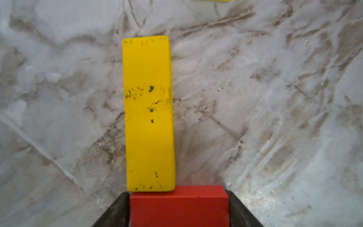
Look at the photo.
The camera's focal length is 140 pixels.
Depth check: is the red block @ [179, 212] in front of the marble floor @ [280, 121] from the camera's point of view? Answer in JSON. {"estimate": true}
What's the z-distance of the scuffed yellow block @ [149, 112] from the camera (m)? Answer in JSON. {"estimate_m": 0.08}
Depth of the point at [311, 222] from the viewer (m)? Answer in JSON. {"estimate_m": 0.09}
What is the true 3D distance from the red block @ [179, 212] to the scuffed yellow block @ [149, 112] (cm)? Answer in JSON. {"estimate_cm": 6}
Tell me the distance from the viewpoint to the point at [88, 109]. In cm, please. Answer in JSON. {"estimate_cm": 10}
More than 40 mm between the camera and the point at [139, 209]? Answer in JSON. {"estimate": true}
